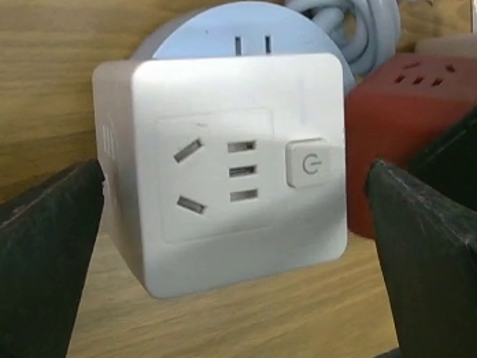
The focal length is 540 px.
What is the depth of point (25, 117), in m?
0.190
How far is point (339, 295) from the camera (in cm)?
26.9
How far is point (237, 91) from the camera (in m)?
0.135
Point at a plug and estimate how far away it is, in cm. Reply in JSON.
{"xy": [219, 150], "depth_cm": 13.4}
